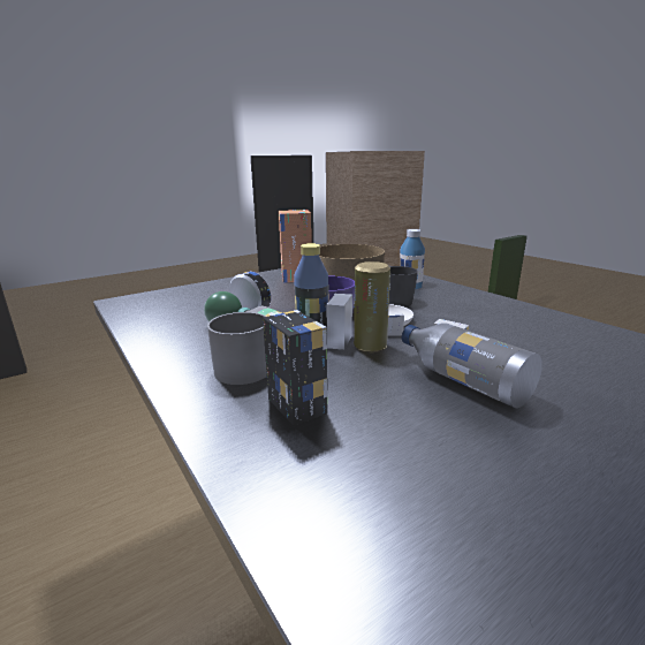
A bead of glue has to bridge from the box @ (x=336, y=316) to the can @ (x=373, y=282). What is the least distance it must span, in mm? 11 mm
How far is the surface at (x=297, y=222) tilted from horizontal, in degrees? 90°
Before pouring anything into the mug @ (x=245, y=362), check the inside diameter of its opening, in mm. 79 mm
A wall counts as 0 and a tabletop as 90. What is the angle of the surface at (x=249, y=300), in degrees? 0°
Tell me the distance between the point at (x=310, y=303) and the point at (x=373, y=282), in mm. 113 mm
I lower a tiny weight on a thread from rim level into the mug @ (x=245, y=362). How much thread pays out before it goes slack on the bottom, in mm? 67 mm
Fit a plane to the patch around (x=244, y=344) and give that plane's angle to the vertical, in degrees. 0°
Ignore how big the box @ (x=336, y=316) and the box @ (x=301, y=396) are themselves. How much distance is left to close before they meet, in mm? 132 mm
